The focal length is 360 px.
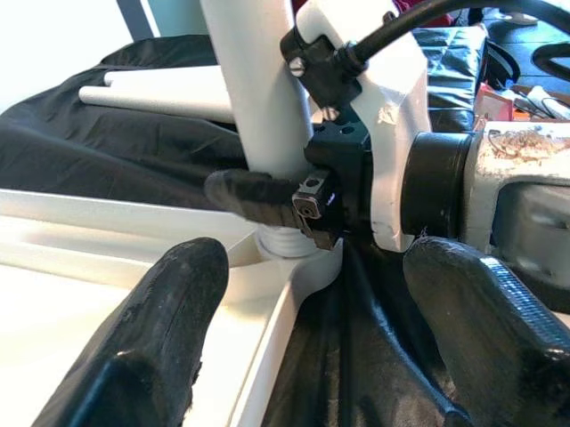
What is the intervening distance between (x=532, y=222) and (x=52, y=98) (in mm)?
591

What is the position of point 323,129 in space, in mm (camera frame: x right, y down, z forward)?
(16, -39, 169)

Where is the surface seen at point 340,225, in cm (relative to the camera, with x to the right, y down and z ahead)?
(2.4, 0.6, 17.1)

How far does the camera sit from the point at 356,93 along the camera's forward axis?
0.13 meters

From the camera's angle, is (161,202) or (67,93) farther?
(67,93)

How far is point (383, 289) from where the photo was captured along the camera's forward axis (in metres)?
0.20

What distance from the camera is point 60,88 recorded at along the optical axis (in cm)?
53.2

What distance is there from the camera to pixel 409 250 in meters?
0.10

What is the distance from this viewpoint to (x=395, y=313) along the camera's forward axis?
19.2 cm

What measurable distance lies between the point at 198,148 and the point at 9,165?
214 mm

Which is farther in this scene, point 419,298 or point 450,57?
point 450,57

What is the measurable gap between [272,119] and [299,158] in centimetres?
2.4

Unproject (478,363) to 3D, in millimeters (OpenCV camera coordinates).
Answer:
(37, 29, 70)

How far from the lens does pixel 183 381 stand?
0.224 ft

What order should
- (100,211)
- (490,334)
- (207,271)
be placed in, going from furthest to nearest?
(100,211)
(207,271)
(490,334)

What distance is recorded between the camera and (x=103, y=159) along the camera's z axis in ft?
1.21

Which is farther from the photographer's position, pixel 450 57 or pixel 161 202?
pixel 450 57

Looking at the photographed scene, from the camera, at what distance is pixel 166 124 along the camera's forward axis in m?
0.39

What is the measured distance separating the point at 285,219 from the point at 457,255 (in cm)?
10.6

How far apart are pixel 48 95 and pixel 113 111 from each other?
0.16m

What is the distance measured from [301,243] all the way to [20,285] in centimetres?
20.7

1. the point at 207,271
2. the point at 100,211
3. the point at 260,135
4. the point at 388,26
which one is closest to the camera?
the point at 207,271

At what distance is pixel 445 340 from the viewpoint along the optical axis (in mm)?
83
